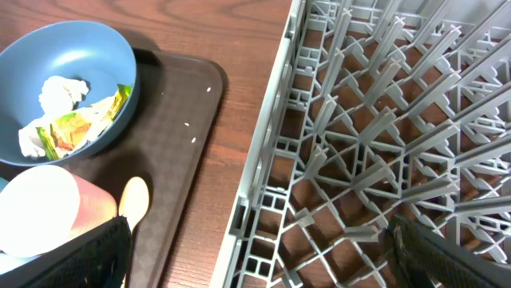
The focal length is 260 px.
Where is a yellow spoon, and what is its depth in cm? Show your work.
Location: (133, 205)
Endpoints: (121, 200), (147, 208)
Apparent size = sqrt((147 - 121)^2 + (208 - 200)^2) = 27 px
Physical size ≈ 3.2 cm
Depth = focal length * physical size / apparent size = 260 * 3.2 / 27 = 30.8 cm
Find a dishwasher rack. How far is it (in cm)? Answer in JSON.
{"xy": [380, 143], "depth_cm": 29.5}
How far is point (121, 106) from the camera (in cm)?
32.3
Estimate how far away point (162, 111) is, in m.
0.345
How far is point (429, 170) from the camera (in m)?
0.277
